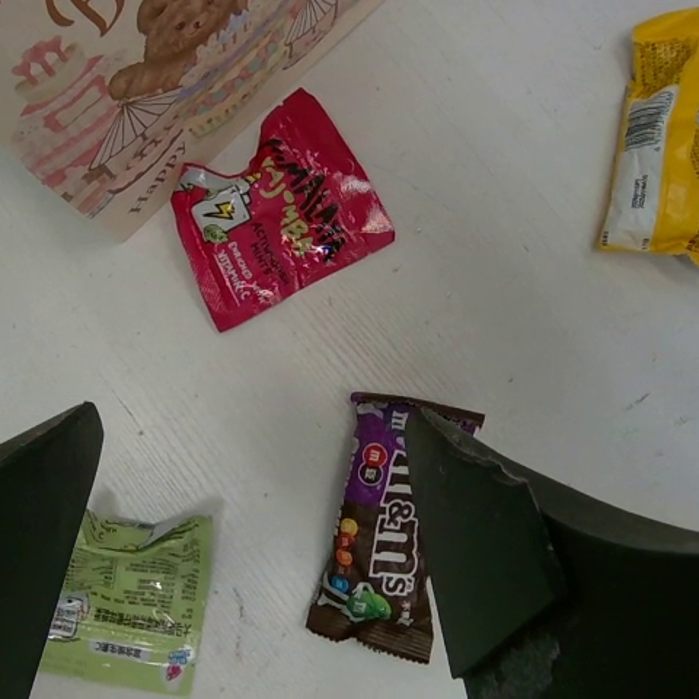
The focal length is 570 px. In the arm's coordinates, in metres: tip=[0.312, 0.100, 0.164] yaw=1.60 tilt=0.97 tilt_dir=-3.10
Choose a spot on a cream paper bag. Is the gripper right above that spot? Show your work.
Cream paper bag: at (108, 93)
Going straight down, the gripper lands at: (269, 413)
Gap right in the image ≈ -0.050 m
Gap up in the image ≈ 0.106 m
Image right, in the arm's axes = (cos(yaw), sin(yaw)) = (cos(1.60), sin(1.60)) = (-0.029, 1.000)
Image up, in the arm's axes = (-sin(yaw), cos(yaw)) = (-1.000, -0.029)
Move = gap right * image right + gap up * image up = -0.050 * (-0.029, 1.000) + 0.106 * (-1.000, -0.029) = (-0.105, -0.053) m
New position = tip + move = (0.312, 0.100) + (-0.105, -0.053) = (0.207, 0.047) m
Length of the move = sqrt((-0.105)^2 + (-0.053)^2) = 0.118 m
Lined up (within 0.02 m)? 0.118 >= 0.02, so no
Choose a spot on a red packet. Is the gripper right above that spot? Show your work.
Red packet: at (264, 232)
Going straight down, the gripper lands at: (269, 413)
Gap right in the image ≈ -0.003 m
Gap up in the image ≈ 0.092 m
Image right, in the arm's axes = (cos(yaw), sin(yaw)) = (cos(1.60), sin(1.60)) = (-0.029, 1.000)
Image up, in the arm's axes = (-sin(yaw), cos(yaw)) = (-1.000, -0.029)
Move = gap right * image right + gap up * image up = -0.003 * (-0.029, 1.000) + 0.092 * (-1.000, -0.029) = (-0.092, -0.006) m
New position = tip + move = (0.312, 0.100) + (-0.092, -0.006) = (0.220, 0.094) m
Length of the move = sqrt((-0.092)^2 + (-0.006)^2) = 0.092 m
Lined up (within 0.02 m)? 0.092 >= 0.02, so no
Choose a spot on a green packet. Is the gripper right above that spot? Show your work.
Green packet: at (127, 619)
Going straight down, the gripper lands at: (269, 413)
Gap right in the image ≈ -0.071 m
Gap up in the image ≈ -0.105 m
Image right, in the arm's axes = (cos(yaw), sin(yaw)) = (cos(1.60), sin(1.60)) = (-0.029, 1.000)
Image up, in the arm's axes = (-sin(yaw), cos(yaw)) = (-1.000, -0.029)
Move = gap right * image right + gap up * image up = -0.071 * (-0.029, 1.000) + (-0.105) * (-1.000, -0.029) = (0.107, -0.068) m
New position = tip + move = (0.312, 0.100) + (0.107, -0.068) = (0.419, 0.032) m
Length of the move = sqrt(0.107^2 + (-0.068)^2) = 0.127 m
Lined up (within 0.02 m)? 0.127 >= 0.02, so no
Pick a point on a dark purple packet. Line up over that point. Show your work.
Dark purple packet: at (370, 600)
Going straight down, the gripper lands at: (269, 413)
Gap right in the image ≈ 0.049 m
Gap up in the image ≈ -0.088 m
Image right, in the arm's axes = (cos(yaw), sin(yaw)) = (cos(1.60), sin(1.60)) = (-0.029, 1.000)
Image up, in the arm's axes = (-sin(yaw), cos(yaw)) = (-1.000, -0.029)
Move = gap right * image right + gap up * image up = 0.049 * (-0.029, 1.000) + (-0.088) * (-1.000, -0.029) = (0.087, 0.052) m
New position = tip + move = (0.312, 0.100) + (0.087, 0.052) = (0.399, 0.152) m
Length of the move = sqrt(0.087^2 + 0.052^2) = 0.101 m
Lined up already (within 0.02 m)? 0.101 >= 0.02, so no
